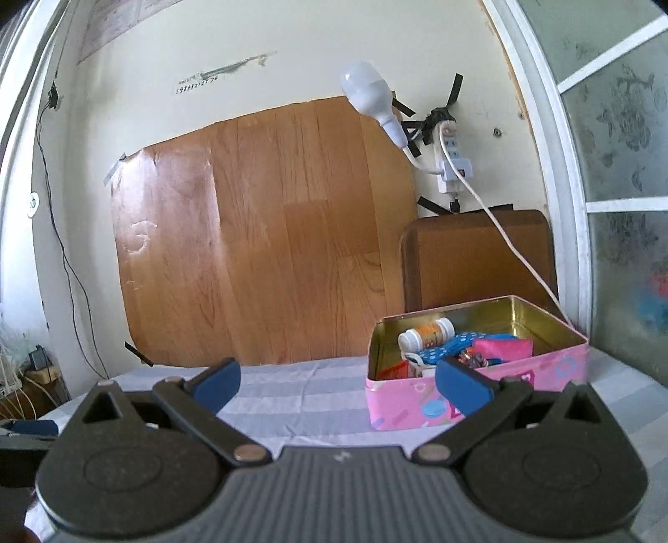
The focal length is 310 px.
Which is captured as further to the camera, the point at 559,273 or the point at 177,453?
the point at 559,273

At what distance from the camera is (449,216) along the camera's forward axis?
609 millimetres

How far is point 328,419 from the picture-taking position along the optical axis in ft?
1.344

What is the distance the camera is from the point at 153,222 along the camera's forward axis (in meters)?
0.648

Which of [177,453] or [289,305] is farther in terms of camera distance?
[289,305]

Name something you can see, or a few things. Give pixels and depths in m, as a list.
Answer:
- bottle (425, 334): 0.560 m

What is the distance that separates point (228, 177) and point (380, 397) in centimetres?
54.0

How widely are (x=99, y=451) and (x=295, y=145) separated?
64.9 centimetres

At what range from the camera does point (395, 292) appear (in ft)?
2.122

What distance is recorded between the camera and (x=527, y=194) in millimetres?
607

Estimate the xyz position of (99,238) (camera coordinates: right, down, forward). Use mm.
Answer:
(-676, -137, 674)

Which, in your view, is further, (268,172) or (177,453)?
(268,172)

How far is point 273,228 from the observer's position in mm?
628

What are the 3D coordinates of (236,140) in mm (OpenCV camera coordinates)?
(-229, -324, 605)

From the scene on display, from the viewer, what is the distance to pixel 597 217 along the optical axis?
0.501m

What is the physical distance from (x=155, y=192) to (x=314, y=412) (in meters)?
0.619

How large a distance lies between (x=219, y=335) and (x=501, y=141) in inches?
31.45

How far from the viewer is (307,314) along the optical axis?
0.663 m
